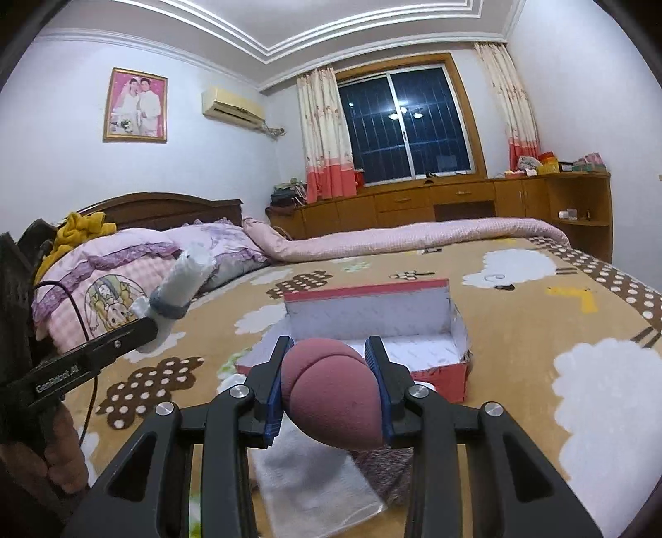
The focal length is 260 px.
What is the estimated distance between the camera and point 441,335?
1.174 feet

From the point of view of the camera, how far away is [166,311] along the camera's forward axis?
157 millimetres

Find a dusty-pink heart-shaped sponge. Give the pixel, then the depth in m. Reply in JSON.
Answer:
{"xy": [331, 397], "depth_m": 0.081}

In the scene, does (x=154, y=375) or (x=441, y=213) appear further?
(x=441, y=213)

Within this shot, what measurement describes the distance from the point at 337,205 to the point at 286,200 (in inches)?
23.29

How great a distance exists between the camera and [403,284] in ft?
1.22

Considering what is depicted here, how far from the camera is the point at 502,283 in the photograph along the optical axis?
480 mm

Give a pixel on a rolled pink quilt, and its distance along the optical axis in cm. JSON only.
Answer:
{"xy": [413, 236], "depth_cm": 108.5}

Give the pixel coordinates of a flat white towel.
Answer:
(314,472)

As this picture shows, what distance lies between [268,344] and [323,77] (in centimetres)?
310.2

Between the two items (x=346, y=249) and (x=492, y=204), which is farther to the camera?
(x=492, y=204)

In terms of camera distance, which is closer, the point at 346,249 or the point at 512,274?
the point at 512,274

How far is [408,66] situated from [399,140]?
1.00 m

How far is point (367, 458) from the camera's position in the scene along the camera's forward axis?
5.92 inches

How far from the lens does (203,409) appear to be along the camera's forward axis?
0.07m

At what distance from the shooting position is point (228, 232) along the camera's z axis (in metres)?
1.27

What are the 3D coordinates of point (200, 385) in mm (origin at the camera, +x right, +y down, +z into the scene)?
(-214, 174, 350)

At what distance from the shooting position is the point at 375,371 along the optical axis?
3.79 inches

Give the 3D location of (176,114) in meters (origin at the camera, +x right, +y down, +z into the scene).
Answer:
(-1.283, -1.349, 1.488)

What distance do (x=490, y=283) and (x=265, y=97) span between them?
3.46 metres

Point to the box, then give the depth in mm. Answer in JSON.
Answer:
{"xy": [438, 377], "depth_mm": 220}
